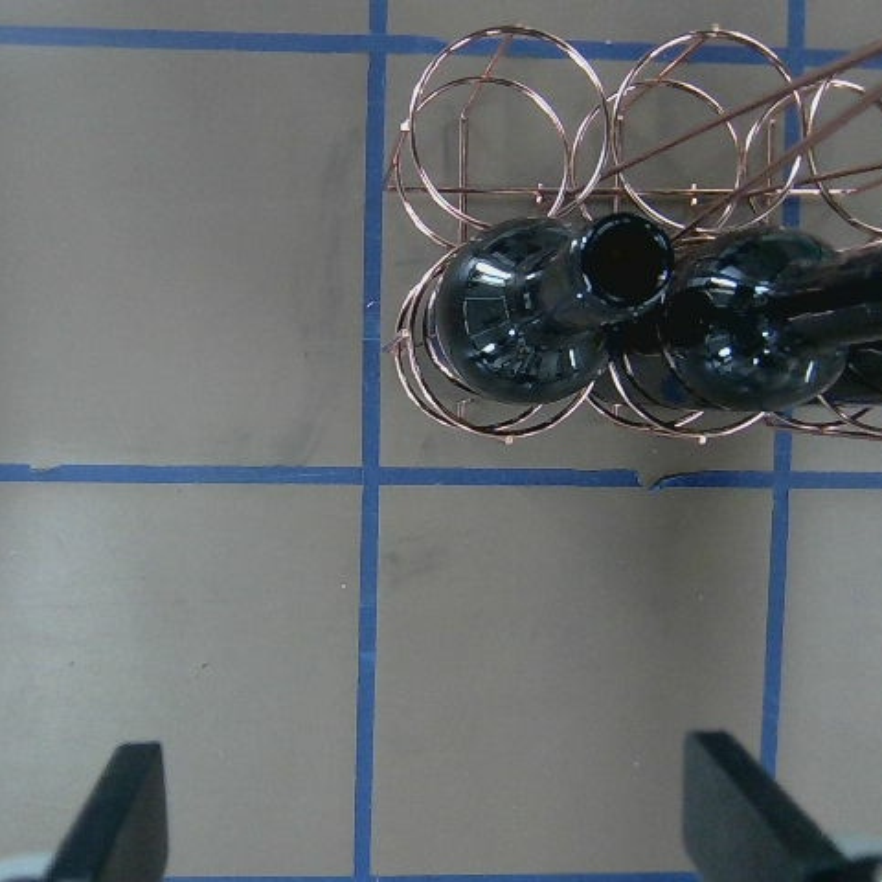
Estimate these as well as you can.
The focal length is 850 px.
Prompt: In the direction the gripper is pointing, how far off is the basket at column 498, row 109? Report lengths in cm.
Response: approximately 33.4cm

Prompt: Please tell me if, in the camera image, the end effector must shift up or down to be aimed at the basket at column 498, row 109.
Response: up

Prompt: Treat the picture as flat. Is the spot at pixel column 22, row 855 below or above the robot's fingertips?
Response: below

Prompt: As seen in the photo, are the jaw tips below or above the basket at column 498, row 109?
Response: below

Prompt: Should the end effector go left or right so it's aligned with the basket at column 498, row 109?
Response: right

